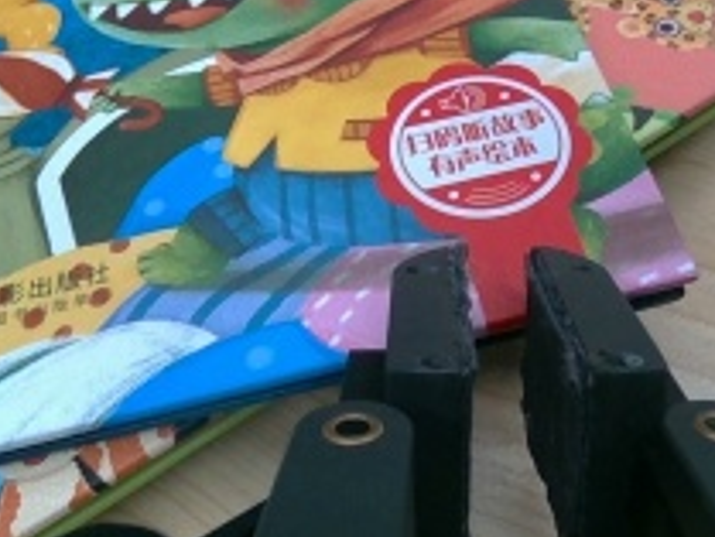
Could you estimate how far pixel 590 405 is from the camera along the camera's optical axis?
2.68 inches

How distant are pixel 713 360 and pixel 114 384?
0.100 meters

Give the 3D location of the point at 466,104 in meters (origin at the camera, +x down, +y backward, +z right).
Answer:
(-0.027, -0.121, 0.018)

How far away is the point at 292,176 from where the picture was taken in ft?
0.380

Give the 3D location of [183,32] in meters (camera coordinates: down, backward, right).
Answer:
(-0.045, -0.146, -0.033)

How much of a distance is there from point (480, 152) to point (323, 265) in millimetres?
30

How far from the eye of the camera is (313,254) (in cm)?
10.5

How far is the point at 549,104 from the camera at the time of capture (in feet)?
0.389

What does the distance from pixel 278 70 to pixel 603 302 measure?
79mm

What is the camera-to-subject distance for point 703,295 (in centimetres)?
13.5

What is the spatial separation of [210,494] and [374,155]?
5.8 cm

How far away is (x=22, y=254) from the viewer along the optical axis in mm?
116

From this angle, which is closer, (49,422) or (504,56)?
(49,422)

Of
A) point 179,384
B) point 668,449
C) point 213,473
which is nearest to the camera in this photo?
point 668,449

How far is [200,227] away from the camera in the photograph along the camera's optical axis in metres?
0.113

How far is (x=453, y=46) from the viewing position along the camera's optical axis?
0.132 m

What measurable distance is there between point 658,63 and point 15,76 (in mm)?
122

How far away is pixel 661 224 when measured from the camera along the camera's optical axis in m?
0.098

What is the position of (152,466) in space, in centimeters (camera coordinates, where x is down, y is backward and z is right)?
(2.6, -10.1, -2.6)

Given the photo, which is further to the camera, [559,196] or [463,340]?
[559,196]

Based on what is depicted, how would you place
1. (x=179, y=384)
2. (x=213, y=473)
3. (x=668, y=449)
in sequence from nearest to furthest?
1. (x=668, y=449)
2. (x=179, y=384)
3. (x=213, y=473)

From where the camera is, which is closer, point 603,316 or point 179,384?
point 603,316

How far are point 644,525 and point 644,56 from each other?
0.102 m
